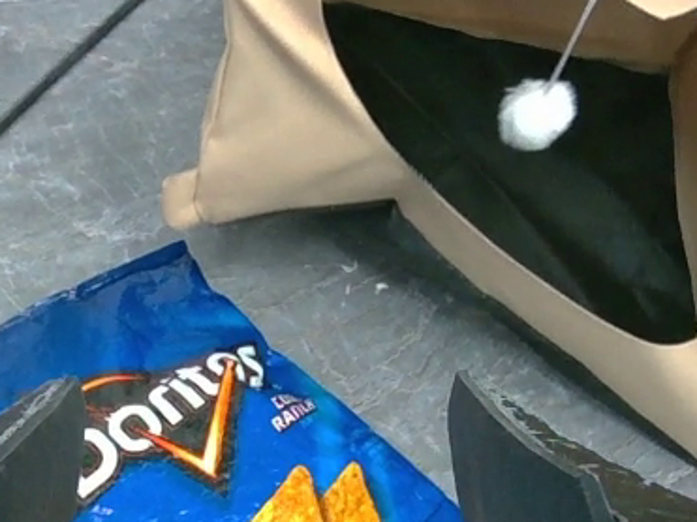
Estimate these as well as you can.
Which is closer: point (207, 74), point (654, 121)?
Point (654, 121)
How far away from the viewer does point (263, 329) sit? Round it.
About 19 inches
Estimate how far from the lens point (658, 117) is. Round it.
About 21 inches
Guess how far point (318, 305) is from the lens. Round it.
About 20 inches
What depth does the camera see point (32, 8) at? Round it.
About 26 inches
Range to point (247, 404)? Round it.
About 16 inches
